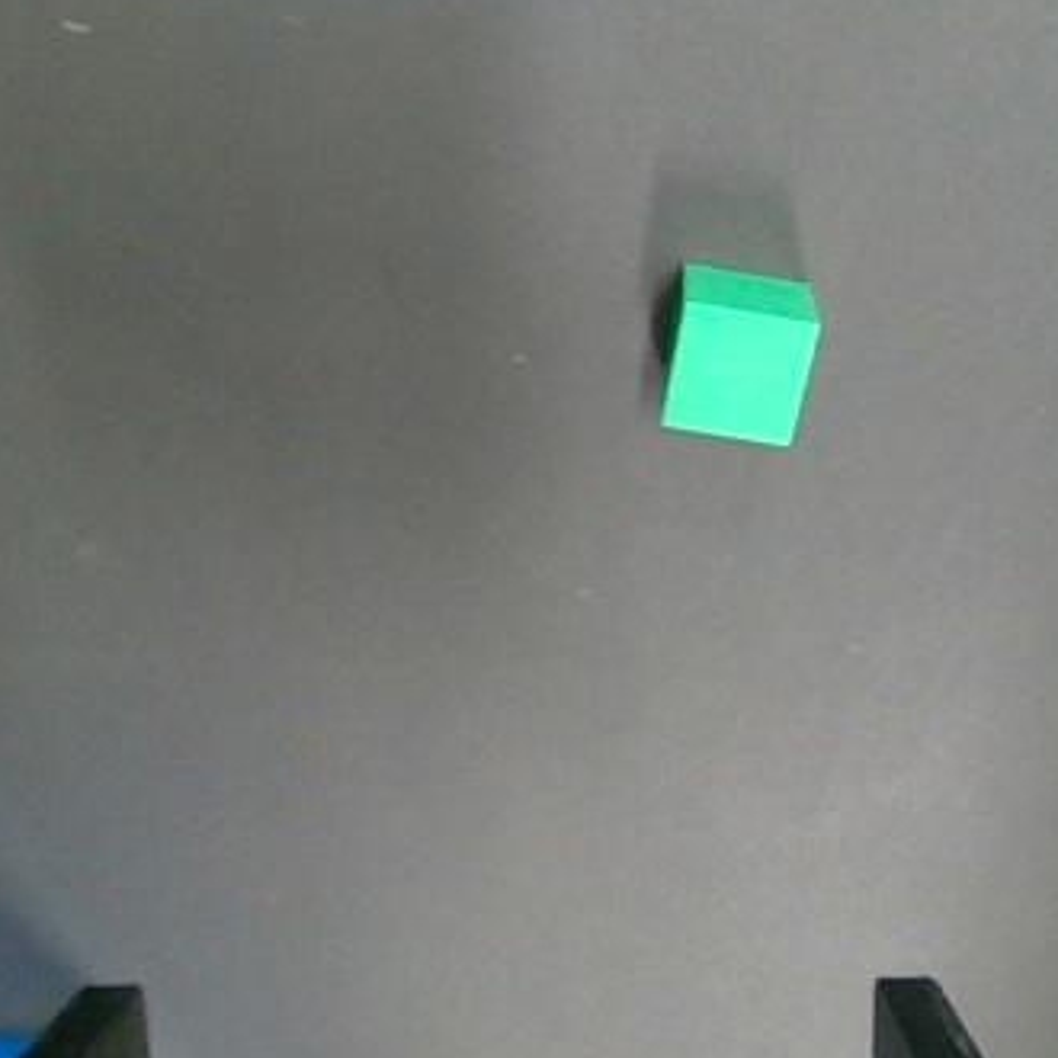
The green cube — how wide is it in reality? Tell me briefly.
About 3.6 centimetres.

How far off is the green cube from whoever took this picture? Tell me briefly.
About 32.7 centimetres.

